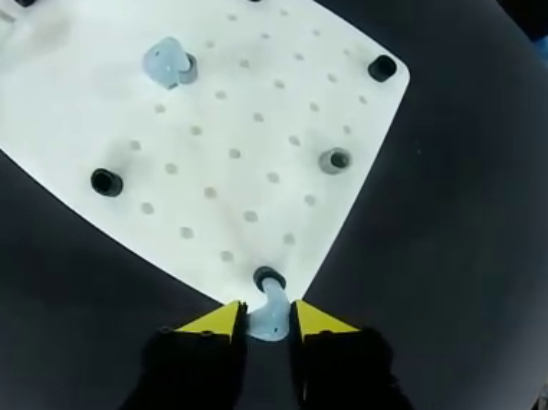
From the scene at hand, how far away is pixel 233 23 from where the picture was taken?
13.1cm

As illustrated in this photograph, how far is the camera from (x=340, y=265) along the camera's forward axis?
0.480 feet

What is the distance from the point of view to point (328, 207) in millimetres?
140

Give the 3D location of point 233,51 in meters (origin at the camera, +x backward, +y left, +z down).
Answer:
(-0.131, 0.020, -0.073)

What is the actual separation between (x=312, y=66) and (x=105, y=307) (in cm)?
15.4

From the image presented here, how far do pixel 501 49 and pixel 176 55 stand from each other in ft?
0.87

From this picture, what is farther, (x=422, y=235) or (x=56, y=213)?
(x=422, y=235)

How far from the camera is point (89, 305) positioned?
121 mm

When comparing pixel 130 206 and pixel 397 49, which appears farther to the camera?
pixel 397 49

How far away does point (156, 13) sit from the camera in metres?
0.12

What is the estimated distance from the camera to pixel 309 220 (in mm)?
138

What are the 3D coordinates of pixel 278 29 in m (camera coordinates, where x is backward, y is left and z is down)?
(-0.136, -0.002, -0.089)

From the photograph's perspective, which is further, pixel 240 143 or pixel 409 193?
pixel 409 193

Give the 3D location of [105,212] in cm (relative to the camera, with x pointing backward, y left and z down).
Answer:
(-11.8, 7.3, 0.4)

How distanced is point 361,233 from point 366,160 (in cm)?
3.7

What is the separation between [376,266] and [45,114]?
184mm

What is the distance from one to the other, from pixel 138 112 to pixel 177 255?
6.5cm

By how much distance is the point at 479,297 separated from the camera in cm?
16.9

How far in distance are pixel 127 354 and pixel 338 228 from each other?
12.1 cm

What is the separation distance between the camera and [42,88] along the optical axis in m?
0.11

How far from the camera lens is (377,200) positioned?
15.1 centimetres
